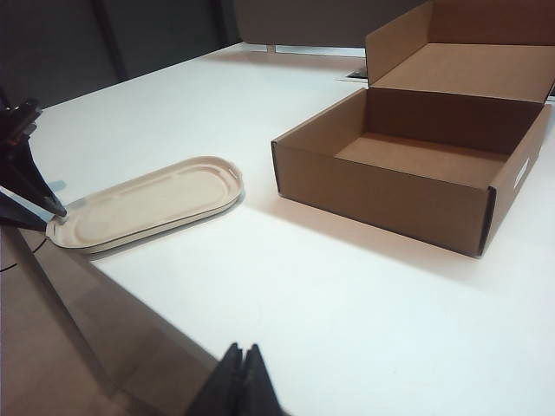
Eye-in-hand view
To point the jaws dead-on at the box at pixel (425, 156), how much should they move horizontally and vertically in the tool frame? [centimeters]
right by 16.4 / down by 10.5
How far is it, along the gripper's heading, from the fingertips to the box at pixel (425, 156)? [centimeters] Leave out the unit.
35.5
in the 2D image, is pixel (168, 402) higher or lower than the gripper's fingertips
lower
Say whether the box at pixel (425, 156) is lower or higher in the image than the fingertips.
higher
